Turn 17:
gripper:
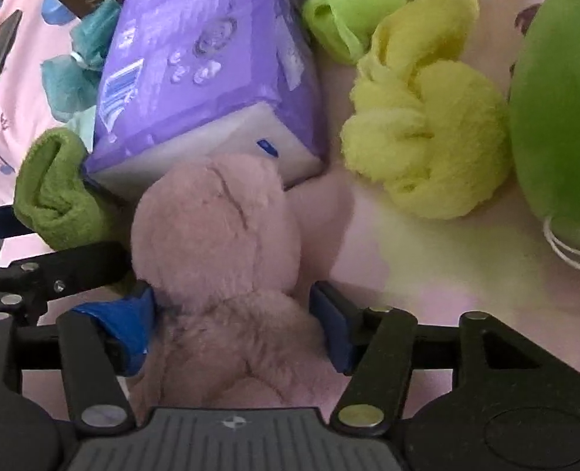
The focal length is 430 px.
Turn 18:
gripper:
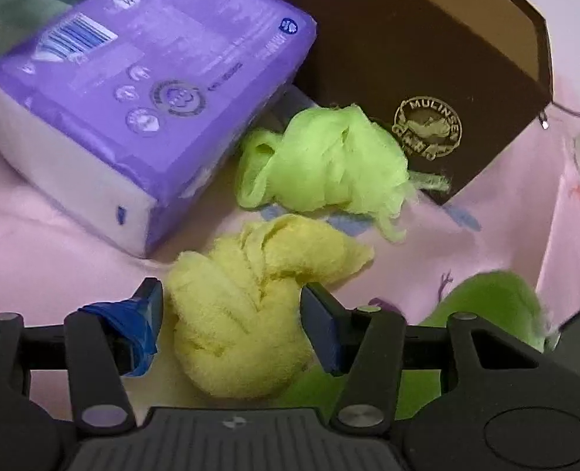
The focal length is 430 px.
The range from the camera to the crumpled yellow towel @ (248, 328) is 16 centimetres.
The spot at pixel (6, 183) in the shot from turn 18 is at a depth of 17 centimetres.
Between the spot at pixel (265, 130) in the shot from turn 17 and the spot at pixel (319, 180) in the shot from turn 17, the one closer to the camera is the spot at pixel (265, 130) in the shot from turn 17.
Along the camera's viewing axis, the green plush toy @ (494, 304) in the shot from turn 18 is 16 centimetres out.
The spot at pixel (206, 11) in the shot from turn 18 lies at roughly 20 centimetres from the camera.
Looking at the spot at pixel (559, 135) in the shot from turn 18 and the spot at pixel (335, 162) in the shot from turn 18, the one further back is the spot at pixel (559, 135) in the shot from turn 18.
